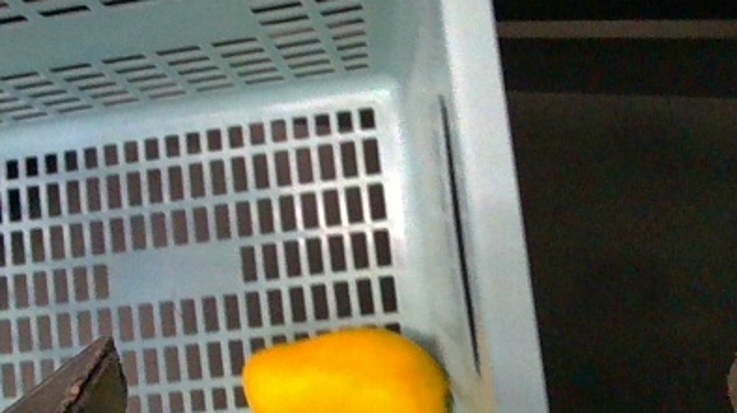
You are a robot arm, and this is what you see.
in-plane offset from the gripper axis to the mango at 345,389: left by 1.1 centimeters, down by 20.6 centimeters
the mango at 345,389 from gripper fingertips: 28.5 centimeters
